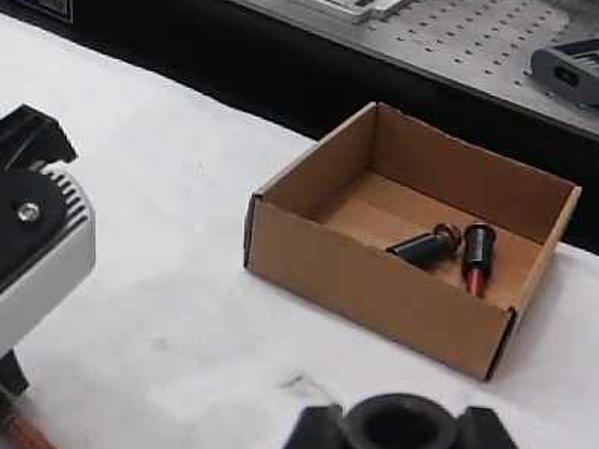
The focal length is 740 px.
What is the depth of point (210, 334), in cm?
37.2
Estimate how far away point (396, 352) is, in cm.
39.0
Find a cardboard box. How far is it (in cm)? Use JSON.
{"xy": [385, 178], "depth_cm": 52.5}
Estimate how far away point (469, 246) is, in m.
0.458
